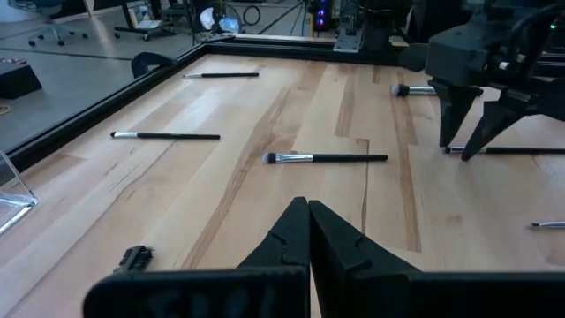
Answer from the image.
**Question:** Give me the depth of the spot at (220, 46). (Unit: centimeters) No need to be exact.
**Answer:** 62 centimeters

**Question:** camera to the spot at (532, 175) distance pls
(Unit: centimeters) No need to be exact.
**Answer:** 29 centimeters

**Question:** The spot at (334, 110) to the spot at (426, 238), how far, in centimeters? No need to be exact.
**Answer:** 23 centimeters

**Question:** The spot at (410, 64) vs the spot at (495, 47): is the first one farther from the camera?
**Answer:** yep

**Question:** Could you work out the distance between the spot at (532, 175) and the spot at (495, 47), in centimeters? No need to be exact.
**Answer:** 15 centimeters

